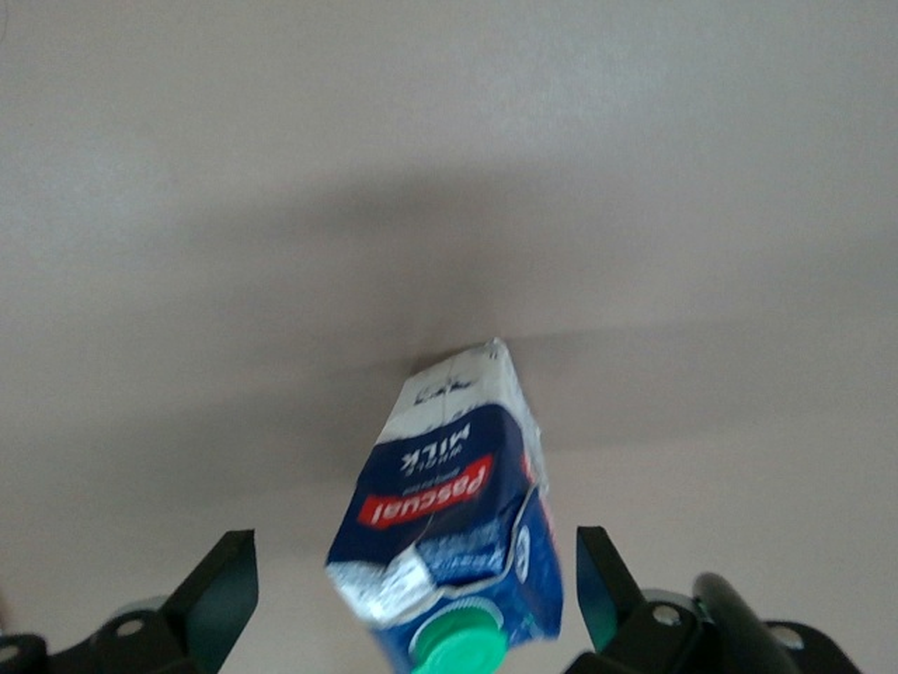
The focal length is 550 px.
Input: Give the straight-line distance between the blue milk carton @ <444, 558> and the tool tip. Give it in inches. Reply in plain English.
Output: The blue milk carton @ <444, 558> is located 0.8 inches from the end effector's fingertips.
